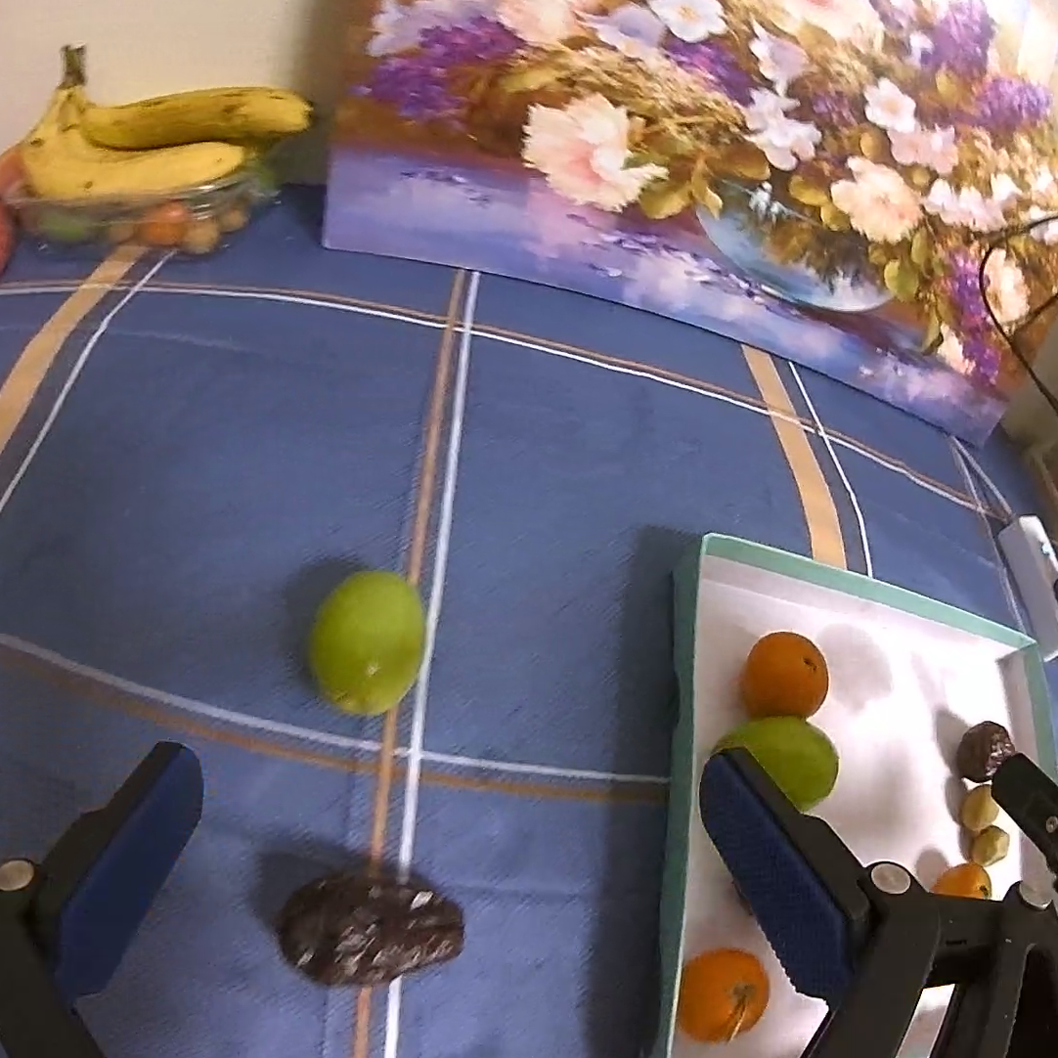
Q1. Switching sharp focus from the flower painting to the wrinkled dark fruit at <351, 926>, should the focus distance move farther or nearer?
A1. nearer

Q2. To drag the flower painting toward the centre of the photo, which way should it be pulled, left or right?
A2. left

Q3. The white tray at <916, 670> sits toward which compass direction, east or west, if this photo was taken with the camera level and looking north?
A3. east

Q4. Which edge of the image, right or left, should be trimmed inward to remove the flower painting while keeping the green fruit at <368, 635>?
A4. right

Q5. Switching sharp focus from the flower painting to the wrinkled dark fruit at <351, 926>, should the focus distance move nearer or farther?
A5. nearer

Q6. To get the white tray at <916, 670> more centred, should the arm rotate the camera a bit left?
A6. no

